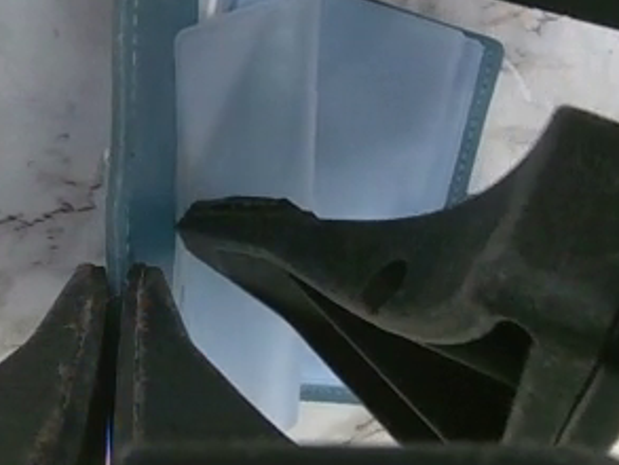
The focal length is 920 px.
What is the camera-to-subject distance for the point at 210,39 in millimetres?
185

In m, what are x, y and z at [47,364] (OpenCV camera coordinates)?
(-0.028, 0.014, 0.097)

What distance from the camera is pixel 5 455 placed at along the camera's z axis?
0.239 ft

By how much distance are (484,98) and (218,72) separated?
0.322 feet

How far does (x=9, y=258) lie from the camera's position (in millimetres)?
193

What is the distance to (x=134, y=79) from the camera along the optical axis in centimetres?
13.9

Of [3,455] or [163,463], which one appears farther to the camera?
[3,455]

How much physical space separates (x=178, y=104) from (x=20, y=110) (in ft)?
0.116

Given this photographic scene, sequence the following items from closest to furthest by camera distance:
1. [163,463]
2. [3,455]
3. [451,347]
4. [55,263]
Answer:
[163,463], [3,455], [451,347], [55,263]

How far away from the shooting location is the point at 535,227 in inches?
3.47

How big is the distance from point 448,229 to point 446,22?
5.45 inches

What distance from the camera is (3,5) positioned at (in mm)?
179

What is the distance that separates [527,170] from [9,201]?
0.128 metres

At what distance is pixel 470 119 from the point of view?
0.845ft

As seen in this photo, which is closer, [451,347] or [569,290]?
[569,290]

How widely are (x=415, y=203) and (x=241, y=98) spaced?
80 mm

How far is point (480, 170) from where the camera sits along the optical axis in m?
0.266

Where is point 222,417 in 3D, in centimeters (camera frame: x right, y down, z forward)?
(-0.8, 1.7, 8.6)

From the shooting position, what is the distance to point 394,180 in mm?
249

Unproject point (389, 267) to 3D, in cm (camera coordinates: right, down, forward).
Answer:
(1.0, 0.5, 12.8)

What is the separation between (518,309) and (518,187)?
1.4 centimetres

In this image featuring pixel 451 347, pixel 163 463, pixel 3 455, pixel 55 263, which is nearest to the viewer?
pixel 163 463

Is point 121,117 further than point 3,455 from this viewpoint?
Yes
